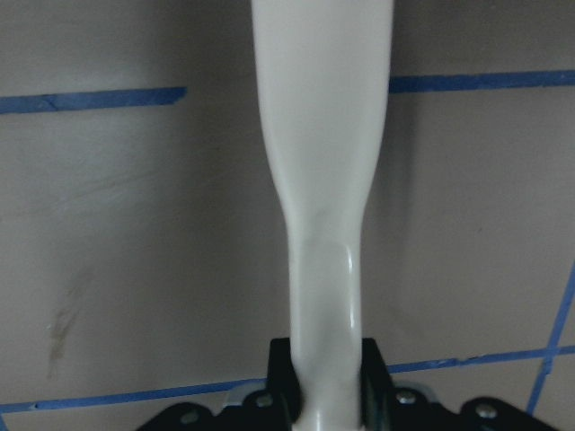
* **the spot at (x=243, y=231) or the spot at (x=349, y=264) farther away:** The spot at (x=243, y=231).
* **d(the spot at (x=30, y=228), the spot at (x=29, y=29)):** 13 cm.
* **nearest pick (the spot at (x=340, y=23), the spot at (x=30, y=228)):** The spot at (x=340, y=23).
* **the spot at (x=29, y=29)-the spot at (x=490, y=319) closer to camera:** The spot at (x=29, y=29).
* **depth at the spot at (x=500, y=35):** 26 cm.
